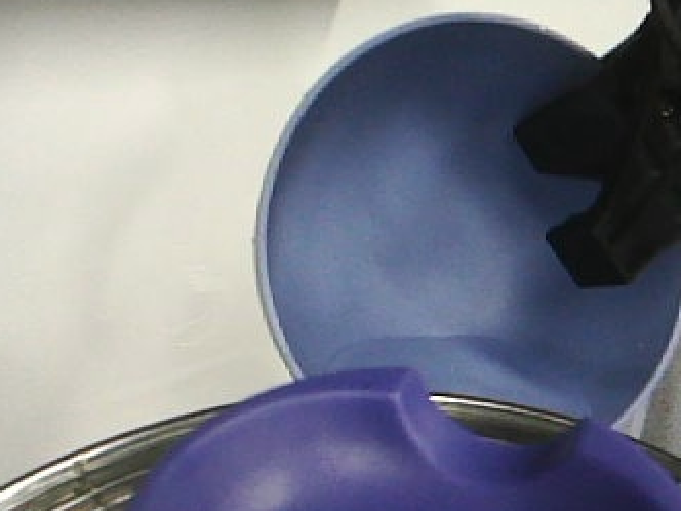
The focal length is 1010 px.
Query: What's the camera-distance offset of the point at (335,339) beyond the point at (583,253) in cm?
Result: 4.8 centimetres.
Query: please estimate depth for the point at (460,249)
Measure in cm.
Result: 37.0 centimetres.
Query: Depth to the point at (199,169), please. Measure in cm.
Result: 52.8 centimetres.
